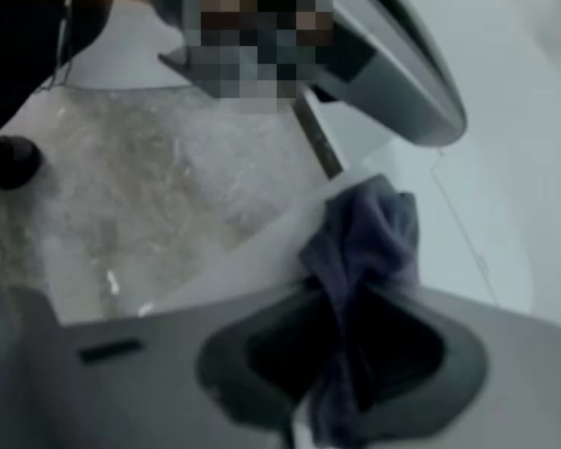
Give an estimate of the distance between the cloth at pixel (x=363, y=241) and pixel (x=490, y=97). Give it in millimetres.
480 mm.

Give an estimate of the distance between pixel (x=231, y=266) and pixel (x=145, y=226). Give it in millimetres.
532 mm.

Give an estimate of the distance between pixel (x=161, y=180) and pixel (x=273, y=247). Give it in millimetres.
556 mm.

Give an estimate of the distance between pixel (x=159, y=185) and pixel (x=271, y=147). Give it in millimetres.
346 mm.

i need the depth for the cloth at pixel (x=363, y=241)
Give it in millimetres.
109 mm.

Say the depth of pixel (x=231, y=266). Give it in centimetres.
10.4 cm.

